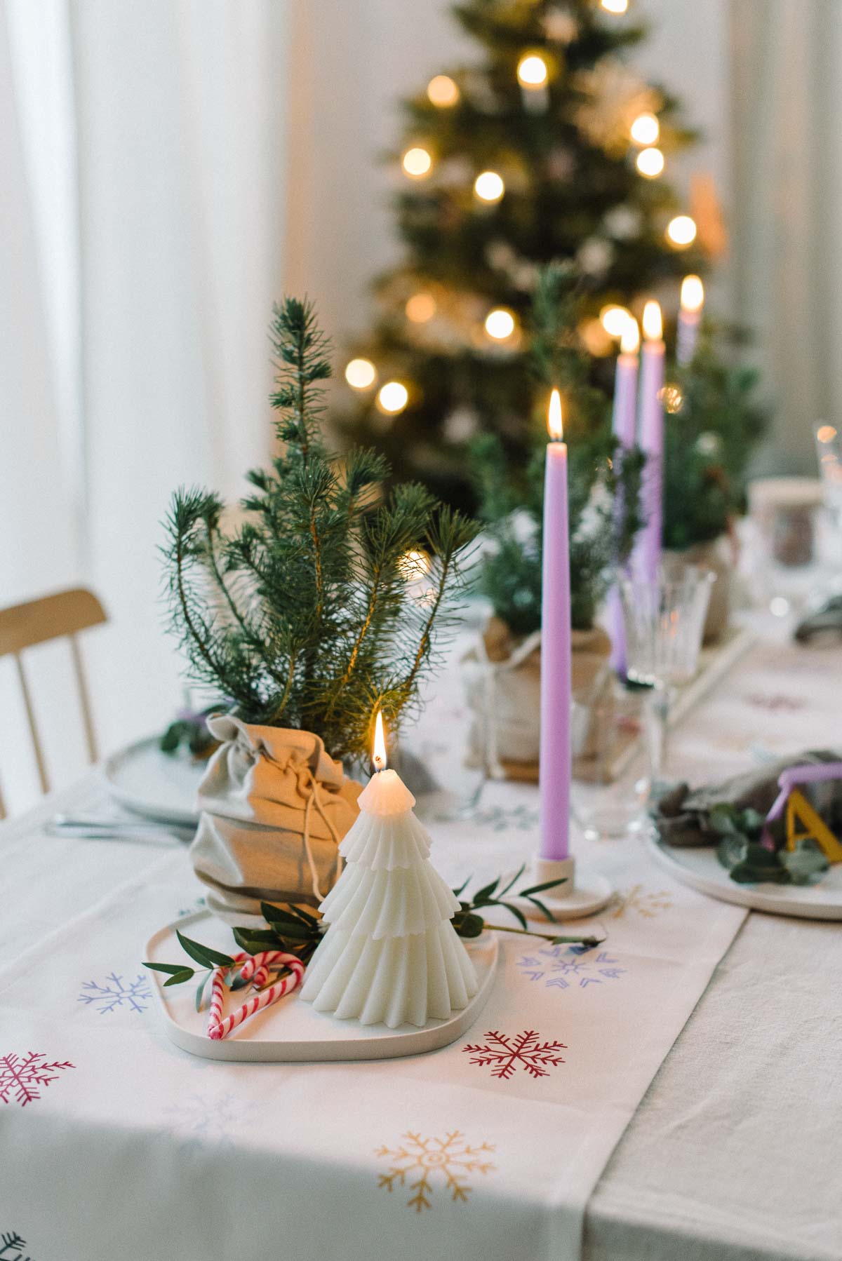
Which lies at a shorter distance from the camera: the stemmed wine glass at (664, 641) or the purple taper candle at (554, 647)? Reply in plain English.
Between the stemmed wine glass at (664, 641) and the purple taper candle at (554, 647), the one closer to the camera is the purple taper candle.

Grasp planning: width of the fabric wrapped pot at (270, 818)? Reply in plain English.
For the fabric wrapped pot at (270, 818), the width is 10.6 centimeters.

Let me know the length of the purple taper candle at (554, 647). Reply in plain English.
The actual length of the purple taper candle at (554, 647) is close to 26.0 centimeters.

wondering how long the stemmed wine glass at (664, 641) is
Reply in plain English.
The maximum extent of the stemmed wine glass at (664, 641) is roughly 15.0 centimeters.

